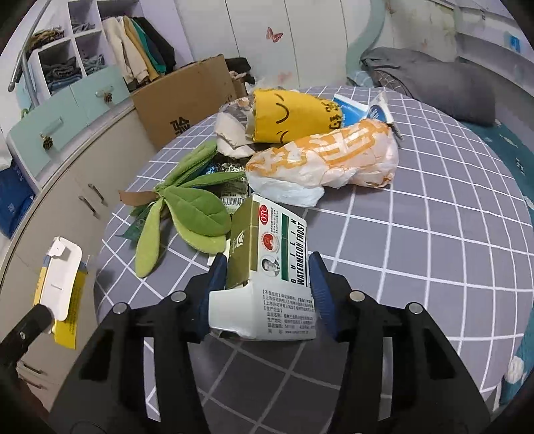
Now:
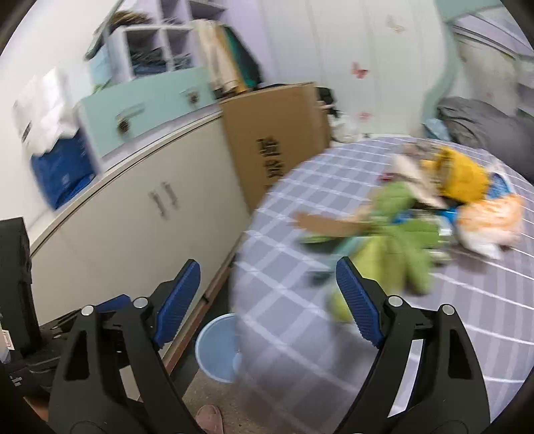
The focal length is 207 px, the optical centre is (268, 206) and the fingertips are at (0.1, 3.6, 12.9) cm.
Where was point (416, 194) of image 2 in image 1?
[220, 149]
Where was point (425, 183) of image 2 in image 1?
[233, 135]
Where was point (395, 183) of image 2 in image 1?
[208, 142]
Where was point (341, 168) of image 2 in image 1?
[197, 137]
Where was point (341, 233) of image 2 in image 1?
[138, 202]
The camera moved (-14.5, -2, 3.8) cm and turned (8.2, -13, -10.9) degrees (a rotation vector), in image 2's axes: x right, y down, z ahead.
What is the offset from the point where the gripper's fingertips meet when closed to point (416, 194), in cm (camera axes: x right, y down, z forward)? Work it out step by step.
Same point in image 1: (220, 149)
Lens distortion: too large to triangulate
Depth by eye ≈ 17.1 cm
Right of the camera ≈ 15.2 cm
Down from the camera ≈ -1.2 cm
Offset = (right, down, depth) - fingertips = (15.2, -1.2, 17.1) - (0.1, 3.6, 12.9) = (15.1, -4.8, 4.2) cm
Between the fingers? no
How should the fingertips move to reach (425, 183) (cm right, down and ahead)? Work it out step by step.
Same point in image 1: (233, 135)
Lens distortion: too large to triangulate
Depth by eye ≈ 17.3 cm
Right of the camera ≈ 16.8 cm
Down from the camera ≈ -2.4 cm
Offset = (right, down, depth) - fingertips = (16.8, -2.4, 17.3) - (0.1, 3.6, 12.9) = (16.7, -6.0, 4.4) cm
Between the fingers? no
